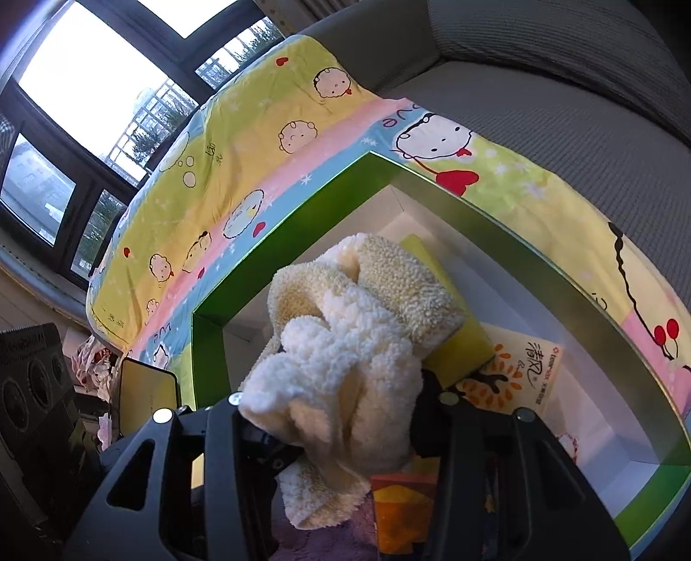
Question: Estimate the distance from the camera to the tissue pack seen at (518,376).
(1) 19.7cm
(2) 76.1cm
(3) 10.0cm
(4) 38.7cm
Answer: 3

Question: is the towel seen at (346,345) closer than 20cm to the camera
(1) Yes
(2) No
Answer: 1

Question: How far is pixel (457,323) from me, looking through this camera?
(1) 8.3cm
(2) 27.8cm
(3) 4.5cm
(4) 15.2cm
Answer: 1

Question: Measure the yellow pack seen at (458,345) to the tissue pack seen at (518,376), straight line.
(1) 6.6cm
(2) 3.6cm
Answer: 2

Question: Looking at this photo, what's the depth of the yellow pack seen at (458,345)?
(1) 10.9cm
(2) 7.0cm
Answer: 1

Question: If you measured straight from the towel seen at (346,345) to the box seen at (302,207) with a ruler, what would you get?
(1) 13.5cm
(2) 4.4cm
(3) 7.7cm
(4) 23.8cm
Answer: 1

